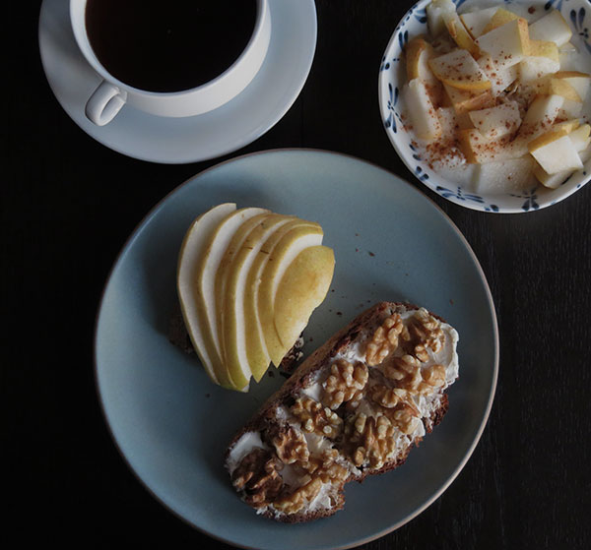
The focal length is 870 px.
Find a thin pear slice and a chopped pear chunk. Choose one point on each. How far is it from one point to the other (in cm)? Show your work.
Thin pear slice: pixel (210, 280), depth ≈ 46.4 cm
Chopped pear chunk: pixel (422, 110), depth ≈ 47.3 cm
Offset in the image plane ≈ 14.8 cm
Depth offset = 47.3 - 46.4 = 0.9 cm
Distance = √(offset in the image plane² + depth offset²) = √(14.8² + 0.9²) = 14.8 cm
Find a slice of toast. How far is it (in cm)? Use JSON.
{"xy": [346, 412], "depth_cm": 47.3}
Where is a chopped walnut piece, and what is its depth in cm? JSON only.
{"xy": [258, 477], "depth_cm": 46.3}
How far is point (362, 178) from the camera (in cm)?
48.8
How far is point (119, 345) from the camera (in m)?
0.480
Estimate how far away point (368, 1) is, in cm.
50.2
